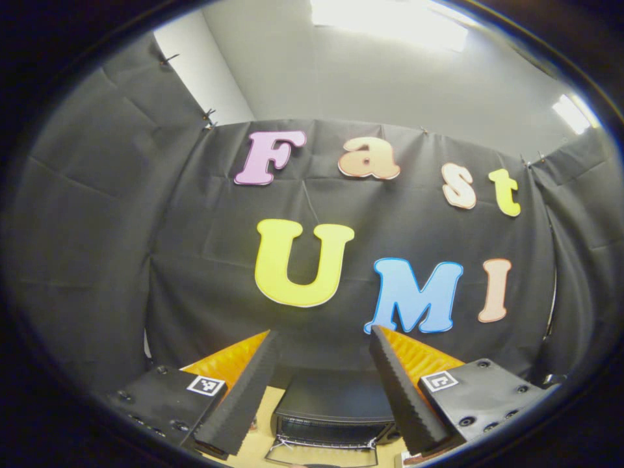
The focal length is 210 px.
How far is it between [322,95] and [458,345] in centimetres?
252.4

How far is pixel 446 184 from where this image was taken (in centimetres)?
71.3

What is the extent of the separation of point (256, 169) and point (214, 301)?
0.635 meters

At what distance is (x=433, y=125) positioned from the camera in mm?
1712

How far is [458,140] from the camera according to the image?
75.3 cm

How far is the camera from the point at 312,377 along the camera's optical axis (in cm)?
51.7

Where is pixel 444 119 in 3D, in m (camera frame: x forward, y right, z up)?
(1.566, 1.401, 1.417)

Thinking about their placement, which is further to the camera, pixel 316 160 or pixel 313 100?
pixel 313 100

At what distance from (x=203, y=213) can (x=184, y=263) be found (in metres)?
0.251

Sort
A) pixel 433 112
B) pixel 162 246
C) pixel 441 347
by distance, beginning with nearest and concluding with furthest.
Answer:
pixel 441 347 → pixel 162 246 → pixel 433 112

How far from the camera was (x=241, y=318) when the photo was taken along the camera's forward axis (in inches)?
26.21

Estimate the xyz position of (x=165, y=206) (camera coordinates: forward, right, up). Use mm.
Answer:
(804, -698, 152)

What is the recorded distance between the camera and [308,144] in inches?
33.45

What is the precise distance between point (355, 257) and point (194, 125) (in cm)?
118.1

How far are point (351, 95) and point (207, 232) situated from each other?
2.045 m

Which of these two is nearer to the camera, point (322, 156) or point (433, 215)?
point (433, 215)

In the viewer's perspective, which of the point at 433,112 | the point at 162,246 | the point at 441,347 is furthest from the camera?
the point at 433,112

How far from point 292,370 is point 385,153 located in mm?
1054

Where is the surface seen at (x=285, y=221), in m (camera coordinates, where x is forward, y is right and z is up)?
(0.749, -0.098, 0.050)

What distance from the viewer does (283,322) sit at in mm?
654

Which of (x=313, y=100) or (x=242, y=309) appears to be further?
(x=313, y=100)

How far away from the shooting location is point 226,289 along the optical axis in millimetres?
694

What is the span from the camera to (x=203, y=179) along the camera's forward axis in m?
0.857
